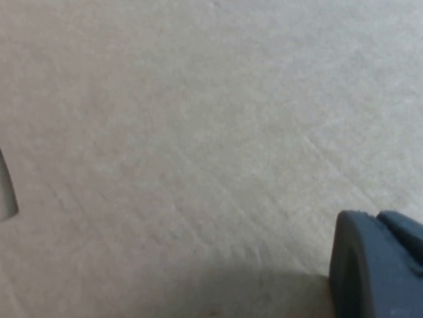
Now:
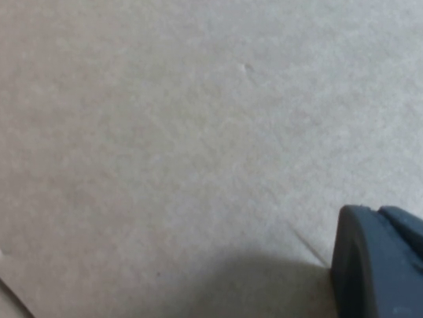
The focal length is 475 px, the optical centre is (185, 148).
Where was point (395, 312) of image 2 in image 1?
on the gripper
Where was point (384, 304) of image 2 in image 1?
on the gripper
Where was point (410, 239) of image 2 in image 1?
on the gripper
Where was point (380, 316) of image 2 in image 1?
on the gripper
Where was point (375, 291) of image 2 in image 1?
on the gripper
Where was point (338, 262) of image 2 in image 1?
on the gripper
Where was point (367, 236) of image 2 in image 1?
on the gripper
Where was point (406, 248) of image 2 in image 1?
on the gripper
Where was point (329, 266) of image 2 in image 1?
on the gripper
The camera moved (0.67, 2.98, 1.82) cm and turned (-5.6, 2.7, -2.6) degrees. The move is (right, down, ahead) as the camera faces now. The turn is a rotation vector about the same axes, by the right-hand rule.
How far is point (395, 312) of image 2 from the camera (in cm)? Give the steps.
Match in image 1: it moves with the camera, so can't triangulate
Estimated depth ~ 7.3 cm
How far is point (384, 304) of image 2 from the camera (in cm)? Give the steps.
Match in image 1: it moves with the camera, so can't triangulate
Estimated depth ~ 7.5 cm
